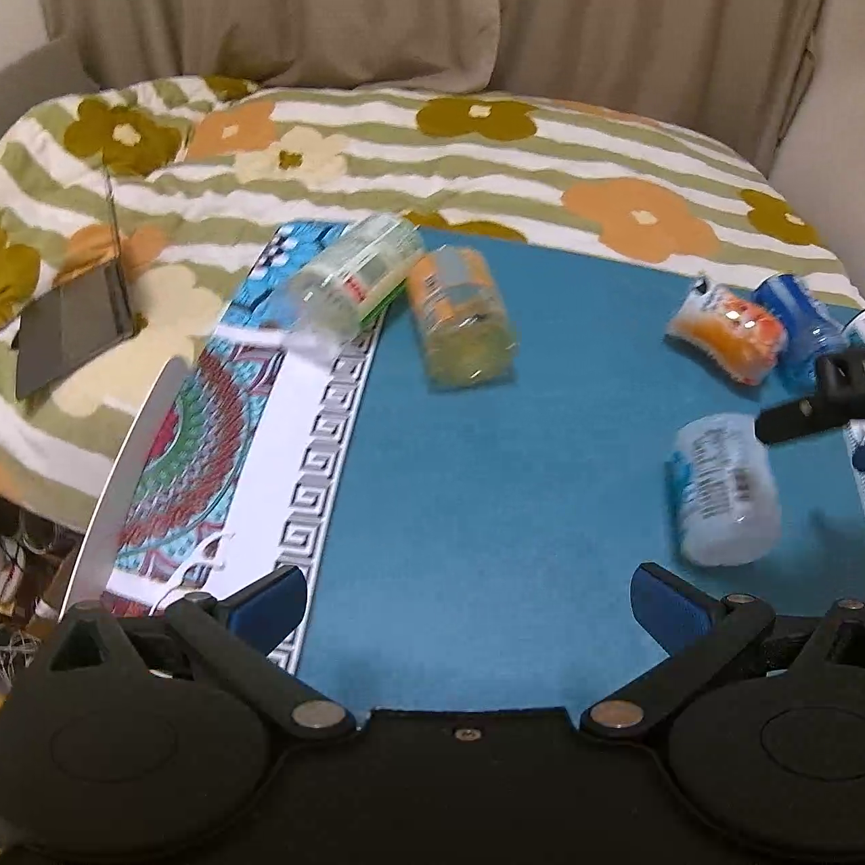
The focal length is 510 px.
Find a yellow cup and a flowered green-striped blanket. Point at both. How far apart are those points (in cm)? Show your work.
Yellow cup: pixel (461, 317), depth ≈ 28.9 cm
Flowered green-striped blanket: pixel (410, 154), depth ≈ 85.7 cm
Offset in the image plane ≈ 51.6 cm
Depth offset = 85.7 - 28.9 = 56.8 cm
Total distance = √(offset in the image plane² + depth offset²) = √(51.6² + 56.8²) = 76.7 cm
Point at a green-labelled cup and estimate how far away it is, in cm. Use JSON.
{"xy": [357, 275], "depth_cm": 30.6}
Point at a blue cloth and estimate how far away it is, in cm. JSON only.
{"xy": [478, 473], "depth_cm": 30.2}
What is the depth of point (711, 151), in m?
1.02
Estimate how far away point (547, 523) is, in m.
0.29
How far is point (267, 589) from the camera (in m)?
0.12
